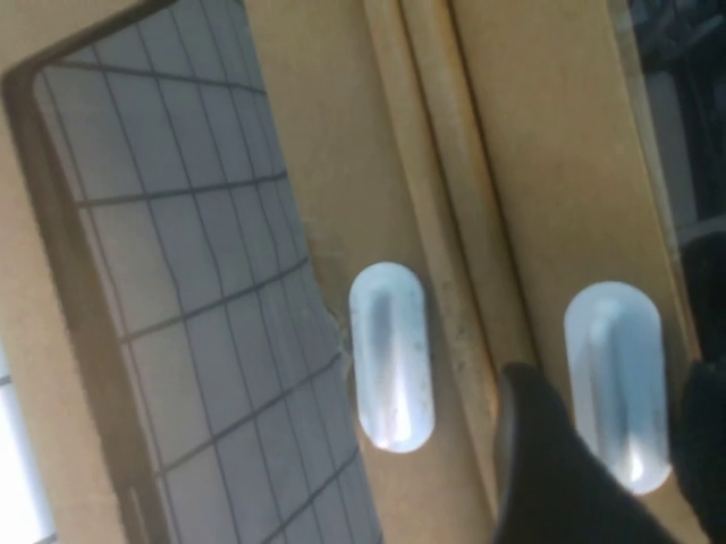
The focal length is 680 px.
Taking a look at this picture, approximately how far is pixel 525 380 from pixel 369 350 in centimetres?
4.2

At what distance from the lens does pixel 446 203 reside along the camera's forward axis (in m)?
0.131

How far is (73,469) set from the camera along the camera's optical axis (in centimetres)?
18.9

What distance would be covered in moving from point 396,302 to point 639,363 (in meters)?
0.046

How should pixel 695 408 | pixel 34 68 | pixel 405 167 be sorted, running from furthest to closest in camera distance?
1. pixel 34 68
2. pixel 405 167
3. pixel 695 408

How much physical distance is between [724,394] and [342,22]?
94 mm

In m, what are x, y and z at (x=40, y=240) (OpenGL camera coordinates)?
(-0.082, 0.010, -0.182)

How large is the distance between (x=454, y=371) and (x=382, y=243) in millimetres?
29

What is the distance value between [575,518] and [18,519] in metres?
0.178

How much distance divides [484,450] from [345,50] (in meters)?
0.083

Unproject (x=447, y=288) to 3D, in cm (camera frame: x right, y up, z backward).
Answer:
(1.8, -0.2, -13.2)

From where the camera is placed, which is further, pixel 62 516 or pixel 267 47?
pixel 62 516

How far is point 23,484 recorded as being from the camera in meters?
0.199

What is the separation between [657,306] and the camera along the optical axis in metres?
0.120

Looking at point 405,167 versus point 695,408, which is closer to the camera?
point 695,408

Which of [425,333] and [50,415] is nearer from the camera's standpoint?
[425,333]

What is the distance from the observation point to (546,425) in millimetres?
90

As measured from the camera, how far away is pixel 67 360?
0.184 meters

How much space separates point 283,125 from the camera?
0.144 meters

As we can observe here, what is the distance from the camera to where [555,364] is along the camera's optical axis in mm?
130

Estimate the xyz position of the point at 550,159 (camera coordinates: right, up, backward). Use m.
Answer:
(0.036, 0.022, -0.124)

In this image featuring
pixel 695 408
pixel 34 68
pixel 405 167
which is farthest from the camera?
pixel 34 68

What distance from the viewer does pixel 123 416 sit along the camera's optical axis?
0.193 meters
